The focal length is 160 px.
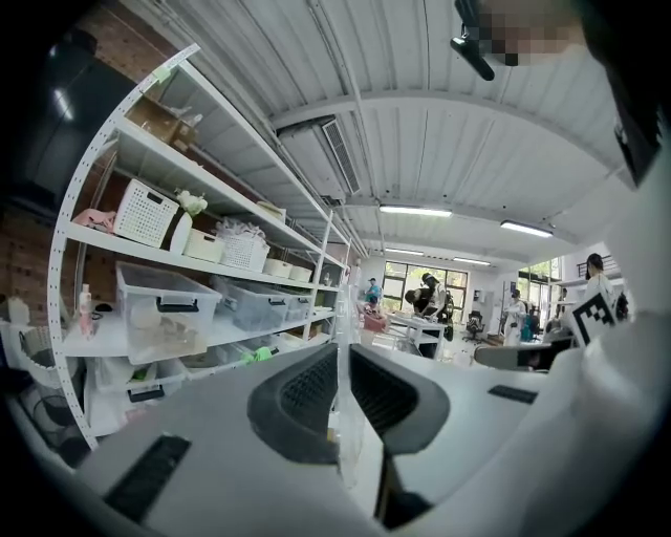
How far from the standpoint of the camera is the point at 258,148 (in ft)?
2.798

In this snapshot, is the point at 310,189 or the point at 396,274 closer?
the point at 310,189

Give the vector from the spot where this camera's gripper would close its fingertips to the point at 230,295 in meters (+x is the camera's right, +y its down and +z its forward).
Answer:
(-0.810, 0.147, 0.932)

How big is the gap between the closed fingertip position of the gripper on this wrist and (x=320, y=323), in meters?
2.675

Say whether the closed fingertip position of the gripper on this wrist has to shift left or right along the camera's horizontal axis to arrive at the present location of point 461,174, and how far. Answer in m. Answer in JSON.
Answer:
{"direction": "right", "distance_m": 1.780}

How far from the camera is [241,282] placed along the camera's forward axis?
4.618ft

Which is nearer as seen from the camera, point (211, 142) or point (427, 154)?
point (211, 142)

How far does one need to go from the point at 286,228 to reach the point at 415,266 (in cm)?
512.3

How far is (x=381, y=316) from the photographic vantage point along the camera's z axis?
9.697 feet

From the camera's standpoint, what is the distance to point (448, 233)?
3.508 m

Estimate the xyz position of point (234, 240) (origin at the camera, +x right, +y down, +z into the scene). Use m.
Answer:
(-0.670, -0.182, 0.914)

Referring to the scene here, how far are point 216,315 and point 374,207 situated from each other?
294.1 cm

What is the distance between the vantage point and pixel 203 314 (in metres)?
0.549

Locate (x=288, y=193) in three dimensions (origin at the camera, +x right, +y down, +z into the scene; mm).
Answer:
(-482, -749, 1448)

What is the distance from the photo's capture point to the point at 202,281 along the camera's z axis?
110.9 cm

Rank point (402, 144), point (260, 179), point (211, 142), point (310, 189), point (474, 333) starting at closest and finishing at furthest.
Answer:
point (211, 142) → point (260, 179) → point (402, 144) → point (310, 189) → point (474, 333)

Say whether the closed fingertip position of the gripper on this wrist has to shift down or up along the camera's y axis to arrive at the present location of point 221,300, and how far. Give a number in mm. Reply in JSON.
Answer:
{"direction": "down", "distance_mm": 197}

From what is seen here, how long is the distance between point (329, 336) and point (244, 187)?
2539mm

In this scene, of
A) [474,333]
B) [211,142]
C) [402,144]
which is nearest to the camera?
[211,142]

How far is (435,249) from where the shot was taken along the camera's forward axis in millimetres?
4196

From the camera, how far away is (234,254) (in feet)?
2.994

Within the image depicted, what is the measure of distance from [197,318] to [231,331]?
1.430 ft

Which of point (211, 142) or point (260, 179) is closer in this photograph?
point (211, 142)

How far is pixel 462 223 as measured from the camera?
2.906 meters

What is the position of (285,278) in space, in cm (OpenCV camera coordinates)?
(-44.4, 8.6, 132.0)

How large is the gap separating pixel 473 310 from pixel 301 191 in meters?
6.277

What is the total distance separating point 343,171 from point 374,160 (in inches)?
19.93
